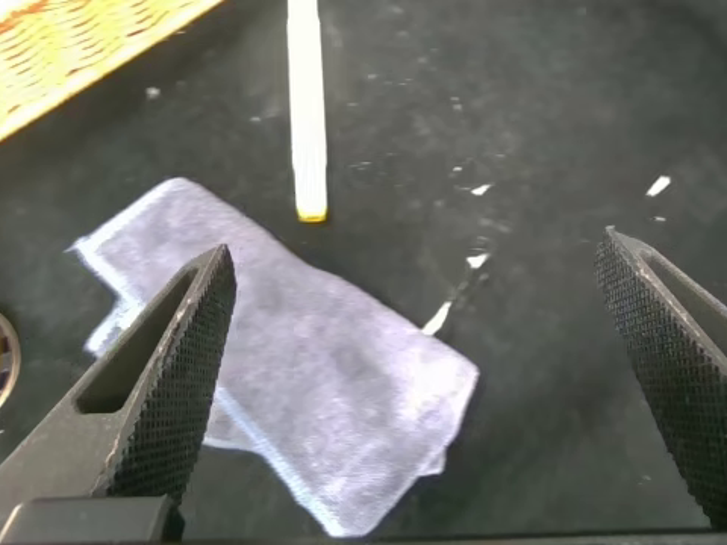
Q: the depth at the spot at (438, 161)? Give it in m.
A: 0.295 metres
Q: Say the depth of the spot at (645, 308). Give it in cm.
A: 9.8 centimetres
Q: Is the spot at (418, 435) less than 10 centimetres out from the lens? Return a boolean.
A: false
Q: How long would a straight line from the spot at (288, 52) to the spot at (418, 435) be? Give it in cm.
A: 23.0 centimetres
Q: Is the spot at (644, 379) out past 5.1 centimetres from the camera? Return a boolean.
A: true
